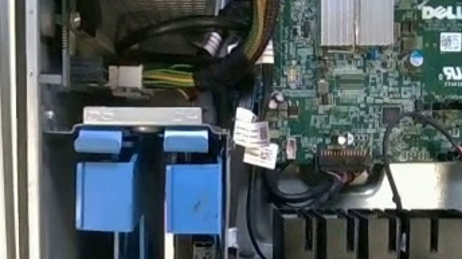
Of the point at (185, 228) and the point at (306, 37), the point at (185, 228) is higher.
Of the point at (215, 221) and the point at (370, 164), the point at (215, 221) is higher.
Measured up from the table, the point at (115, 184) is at 0.157 m.
